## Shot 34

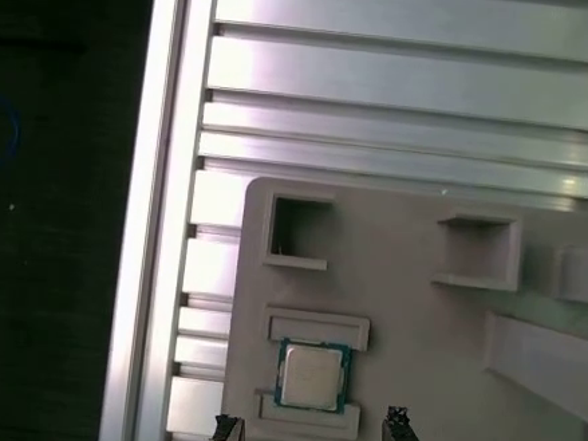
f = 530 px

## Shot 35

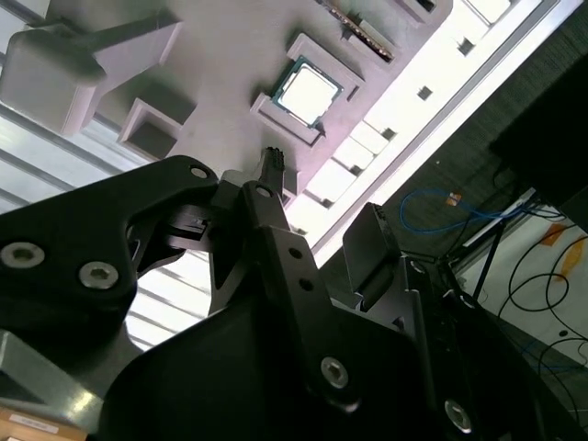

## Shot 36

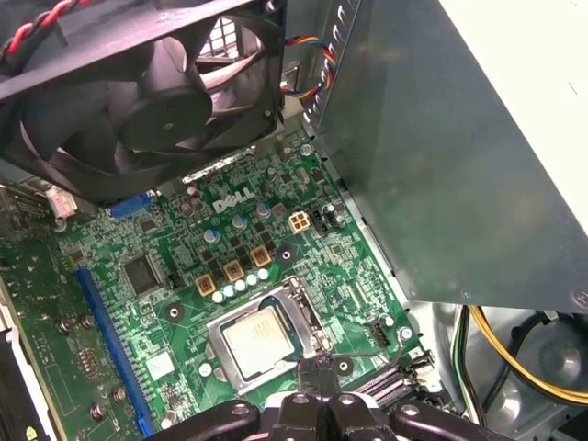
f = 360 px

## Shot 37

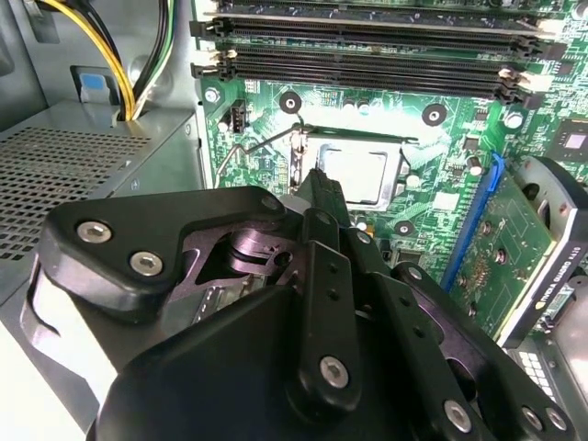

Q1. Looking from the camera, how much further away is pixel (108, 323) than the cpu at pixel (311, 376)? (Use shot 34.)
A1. approx. 86.4 centimetres

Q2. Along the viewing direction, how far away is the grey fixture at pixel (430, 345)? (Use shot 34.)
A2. approx. 29.5 centimetres

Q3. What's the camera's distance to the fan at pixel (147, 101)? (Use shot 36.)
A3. approx. 12.0 centimetres

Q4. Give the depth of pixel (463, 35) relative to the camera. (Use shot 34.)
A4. approx. 31.2 centimetres

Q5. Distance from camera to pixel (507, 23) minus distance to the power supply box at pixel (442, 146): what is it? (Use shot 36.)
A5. approx. -3.0 centimetres

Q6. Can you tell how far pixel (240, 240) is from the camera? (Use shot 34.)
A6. approx. 30.1 centimetres

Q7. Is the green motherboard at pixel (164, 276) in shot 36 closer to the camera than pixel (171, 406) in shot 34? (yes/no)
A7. yes

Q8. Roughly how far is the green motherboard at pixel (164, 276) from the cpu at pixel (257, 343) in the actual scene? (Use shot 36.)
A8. approx. 6.8 centimetres

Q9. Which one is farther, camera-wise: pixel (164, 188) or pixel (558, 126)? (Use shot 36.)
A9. pixel (164, 188)

